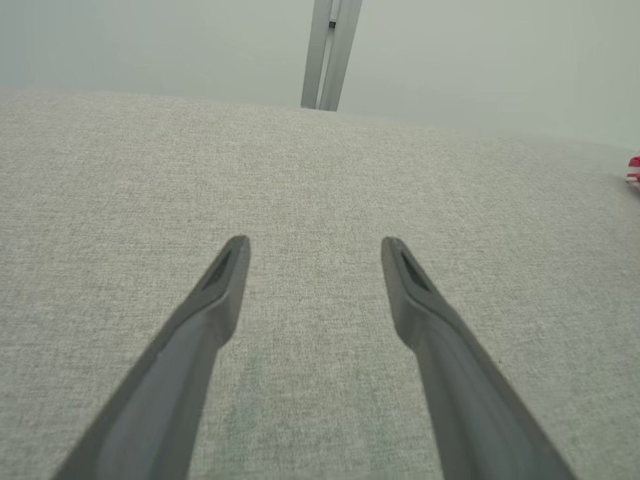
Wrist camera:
[request] depth of pixel [255, 48]
No need to be exact.
[reply] 58 centimetres
[request] i need the depth for pixel [356, 105]
No need to be exact.
[reply] 68 centimetres
[request] Pixel [481, 311] is how far from the camera? No need to be exact.
[reply] 19 centimetres
[request] Quick one: depth of pixel [247, 179]? No need to be exact.
[reply] 23 centimetres
[request] How much farther off is pixel [405, 364] than pixel [246, 440]? No need to be exact.
[reply] 3 centimetres
[request] Less than 10 centimetres from the camera: is that where pixel [196, 133] is? Answer yes or no.
[reply] no
[request] Distance between pixel [255, 48] and pixel [405, 364] please
No need to be exact.
[reply] 61 centimetres
[request] Estimate the distance that separates pixel [246, 440] and pixel [247, 179]. No need to be exact.
[reply] 16 centimetres
